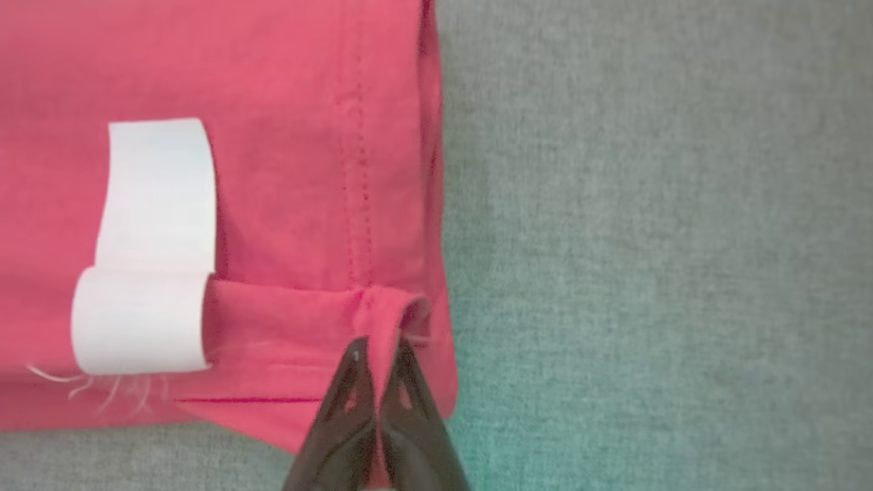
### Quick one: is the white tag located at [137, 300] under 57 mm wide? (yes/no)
Yes

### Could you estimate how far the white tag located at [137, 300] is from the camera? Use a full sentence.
The white tag located at [137, 300] sits 0.095 m from the camera.

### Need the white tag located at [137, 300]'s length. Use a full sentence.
End to end, the white tag located at [137, 300] spans about 0.059 m.

